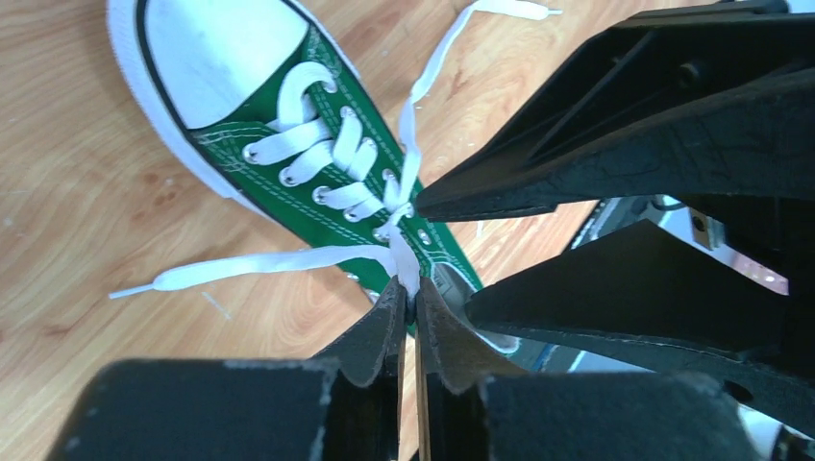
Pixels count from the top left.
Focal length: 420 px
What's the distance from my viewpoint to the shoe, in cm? 16.7cm, roughly.
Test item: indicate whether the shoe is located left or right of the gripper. My answer: left.
